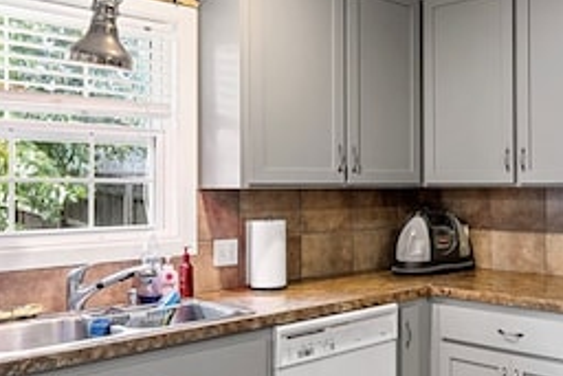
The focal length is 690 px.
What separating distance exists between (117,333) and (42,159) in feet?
2.35

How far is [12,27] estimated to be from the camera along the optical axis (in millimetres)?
2705

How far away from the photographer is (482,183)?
10.3 feet

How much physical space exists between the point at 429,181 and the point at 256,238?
0.95m

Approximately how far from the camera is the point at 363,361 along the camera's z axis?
2.77m

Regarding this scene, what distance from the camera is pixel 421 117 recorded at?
344 centimetres

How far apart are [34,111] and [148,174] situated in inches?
19.0

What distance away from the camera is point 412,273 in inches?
127

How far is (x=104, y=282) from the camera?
104 inches

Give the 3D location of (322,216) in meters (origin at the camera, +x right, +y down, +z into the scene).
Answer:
(0.21, 0.14, 3.42)

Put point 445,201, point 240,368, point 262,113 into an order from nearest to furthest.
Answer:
point 240,368 → point 262,113 → point 445,201

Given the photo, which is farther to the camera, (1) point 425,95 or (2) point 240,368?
(1) point 425,95

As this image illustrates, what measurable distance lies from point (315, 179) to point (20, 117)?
1.11 m

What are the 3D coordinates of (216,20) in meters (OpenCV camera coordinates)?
(-0.24, -0.69, 2.97)

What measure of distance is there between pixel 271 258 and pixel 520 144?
120 centimetres

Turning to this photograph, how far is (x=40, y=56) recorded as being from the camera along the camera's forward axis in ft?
9.06

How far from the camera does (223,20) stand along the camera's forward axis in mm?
2933

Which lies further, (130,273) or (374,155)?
(374,155)

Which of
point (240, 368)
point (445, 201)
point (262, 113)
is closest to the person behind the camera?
point (240, 368)

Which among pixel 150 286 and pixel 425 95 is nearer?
pixel 150 286

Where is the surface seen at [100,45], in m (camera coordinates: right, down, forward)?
(-0.52, -0.43, 2.26)

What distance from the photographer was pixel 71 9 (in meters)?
2.79

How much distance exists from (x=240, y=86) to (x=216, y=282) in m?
0.85
